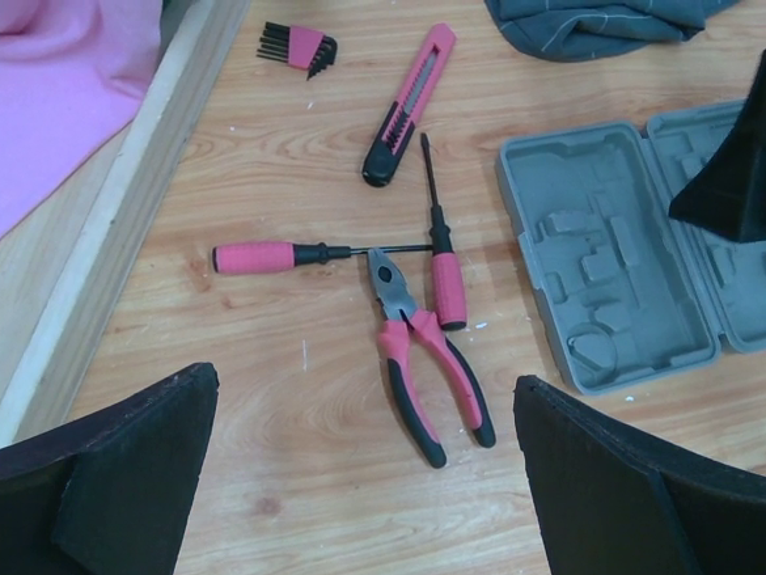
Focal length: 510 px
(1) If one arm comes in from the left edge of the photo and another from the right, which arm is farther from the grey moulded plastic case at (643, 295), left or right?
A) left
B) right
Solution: A
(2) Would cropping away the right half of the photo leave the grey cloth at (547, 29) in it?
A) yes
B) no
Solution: B
